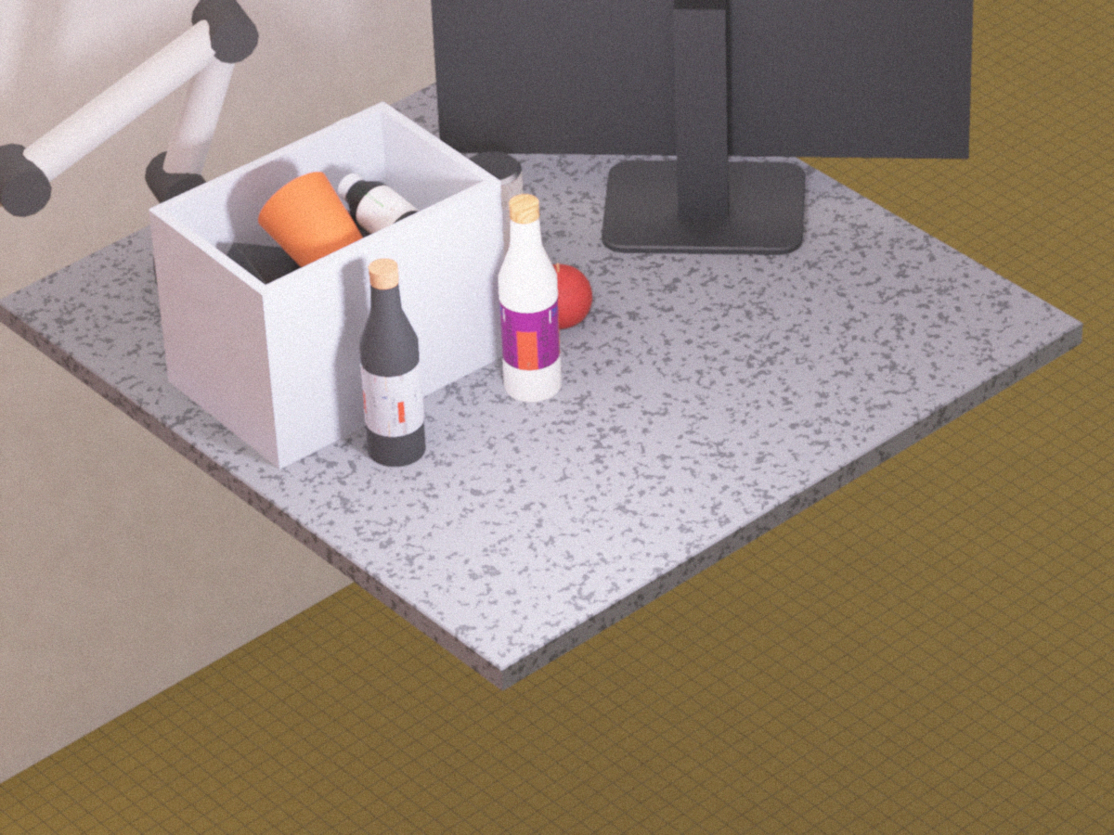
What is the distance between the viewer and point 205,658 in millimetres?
5424

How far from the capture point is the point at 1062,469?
5.691 m

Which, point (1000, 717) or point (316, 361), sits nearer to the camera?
point (316, 361)

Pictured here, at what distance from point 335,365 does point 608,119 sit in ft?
1.599

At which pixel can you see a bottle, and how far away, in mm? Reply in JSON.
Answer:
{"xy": [391, 373], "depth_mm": 4231}

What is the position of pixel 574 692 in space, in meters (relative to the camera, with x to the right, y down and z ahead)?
(0.022, 0.351, 5.365)

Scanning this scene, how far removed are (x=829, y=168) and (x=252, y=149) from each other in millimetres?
1446

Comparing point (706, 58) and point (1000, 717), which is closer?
point (706, 58)

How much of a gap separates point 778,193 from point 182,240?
2.417 ft

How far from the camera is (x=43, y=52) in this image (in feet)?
15.633

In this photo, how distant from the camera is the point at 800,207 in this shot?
463.1 centimetres

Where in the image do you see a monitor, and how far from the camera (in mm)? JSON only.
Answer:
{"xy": [705, 101], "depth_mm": 4526}

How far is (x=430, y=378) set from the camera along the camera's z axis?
439.2 centimetres

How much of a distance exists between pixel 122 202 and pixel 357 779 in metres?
0.808

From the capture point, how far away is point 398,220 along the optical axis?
4.304 metres

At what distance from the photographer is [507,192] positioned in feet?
14.772

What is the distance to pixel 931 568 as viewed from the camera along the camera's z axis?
553.6cm

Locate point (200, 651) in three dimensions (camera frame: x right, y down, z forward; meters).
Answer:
(-0.459, 0.301, 5.411)
